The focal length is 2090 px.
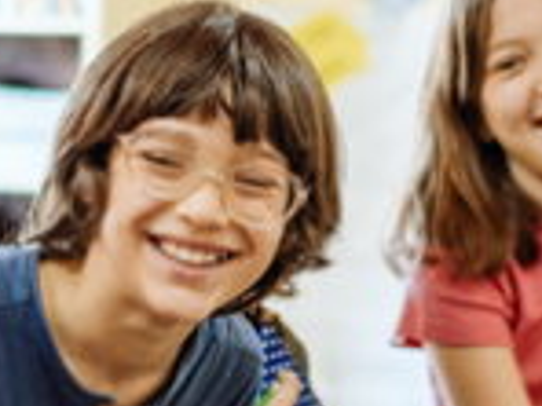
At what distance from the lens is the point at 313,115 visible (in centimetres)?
155

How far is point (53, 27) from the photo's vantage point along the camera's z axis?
131 inches

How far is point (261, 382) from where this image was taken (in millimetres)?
1771

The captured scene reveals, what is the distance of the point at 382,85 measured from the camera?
11.7 ft

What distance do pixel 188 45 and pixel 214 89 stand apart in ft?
0.13

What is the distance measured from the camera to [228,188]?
1.50 m

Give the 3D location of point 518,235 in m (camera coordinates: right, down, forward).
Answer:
(0.23, 0.03, 1.98)

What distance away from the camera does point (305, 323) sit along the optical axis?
3.61 meters

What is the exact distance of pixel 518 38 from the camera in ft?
6.42

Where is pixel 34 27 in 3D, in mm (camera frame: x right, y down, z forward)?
(-377, -280, 3335)

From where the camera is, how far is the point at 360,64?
11.7ft

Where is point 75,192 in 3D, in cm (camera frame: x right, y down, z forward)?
(-15, -1, 155)

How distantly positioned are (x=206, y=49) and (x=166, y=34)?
4cm

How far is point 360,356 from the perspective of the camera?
3.60m
